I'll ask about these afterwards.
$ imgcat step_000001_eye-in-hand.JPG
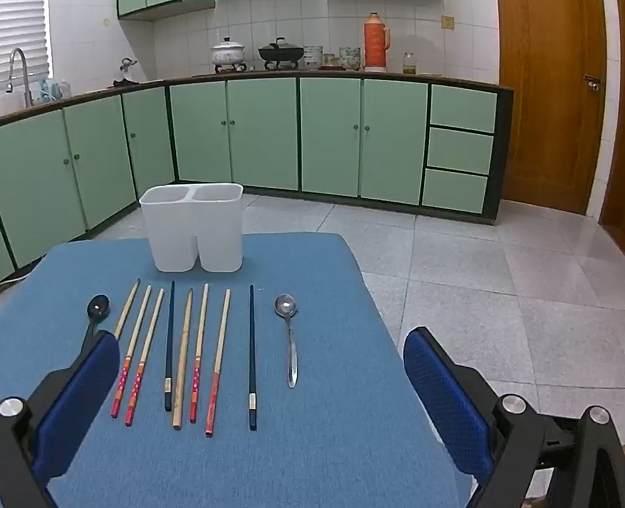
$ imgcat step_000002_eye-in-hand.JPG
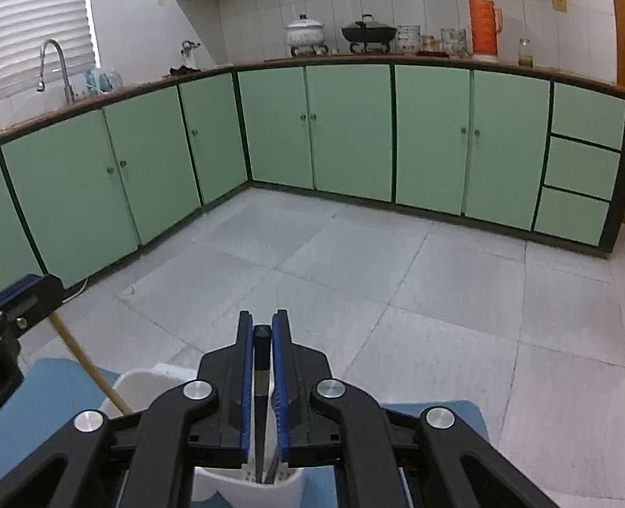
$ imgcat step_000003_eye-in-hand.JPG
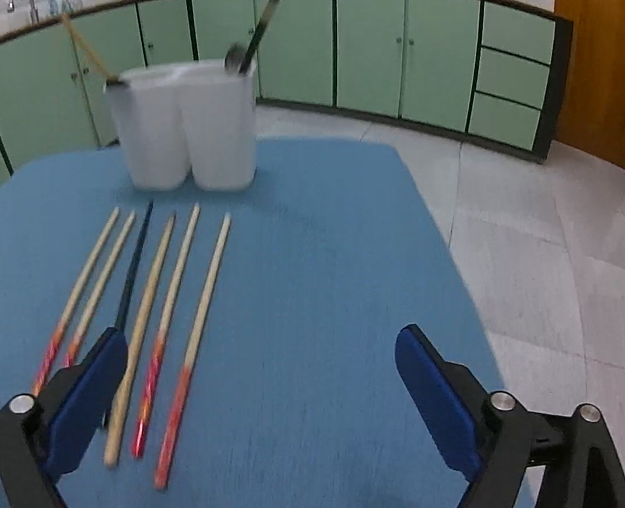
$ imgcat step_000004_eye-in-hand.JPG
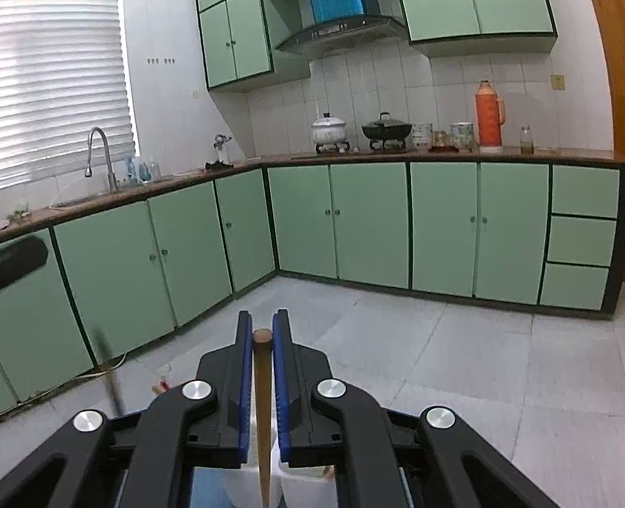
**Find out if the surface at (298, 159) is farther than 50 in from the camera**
yep

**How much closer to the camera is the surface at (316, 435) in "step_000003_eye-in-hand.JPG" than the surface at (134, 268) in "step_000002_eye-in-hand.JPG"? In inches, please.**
51.8

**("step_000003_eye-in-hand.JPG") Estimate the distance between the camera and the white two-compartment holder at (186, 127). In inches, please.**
12.2

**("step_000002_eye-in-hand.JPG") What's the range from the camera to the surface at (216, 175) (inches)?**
75.6

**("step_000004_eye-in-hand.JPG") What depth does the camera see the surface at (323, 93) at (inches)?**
93.4

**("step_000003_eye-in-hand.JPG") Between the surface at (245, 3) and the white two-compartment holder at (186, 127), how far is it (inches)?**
71.1

